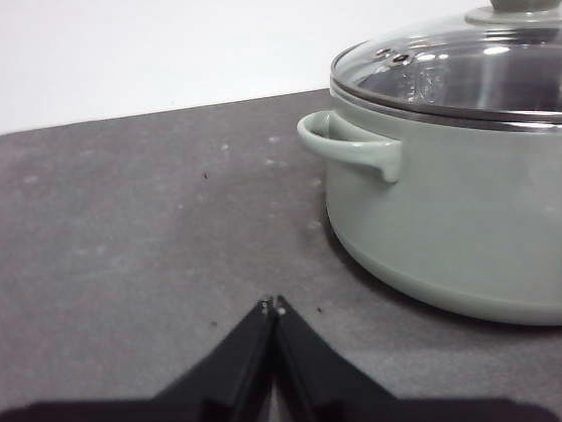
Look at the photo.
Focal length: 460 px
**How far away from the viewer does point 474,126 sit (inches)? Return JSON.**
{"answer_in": 8.8}

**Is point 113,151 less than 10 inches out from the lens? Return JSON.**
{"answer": false}

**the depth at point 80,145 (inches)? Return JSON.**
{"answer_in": 25.8}

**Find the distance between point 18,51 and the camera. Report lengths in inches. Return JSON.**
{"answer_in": 27.2}

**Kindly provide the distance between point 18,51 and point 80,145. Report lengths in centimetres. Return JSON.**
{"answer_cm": 18.4}

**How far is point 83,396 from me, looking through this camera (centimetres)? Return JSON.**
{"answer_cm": 26.9}

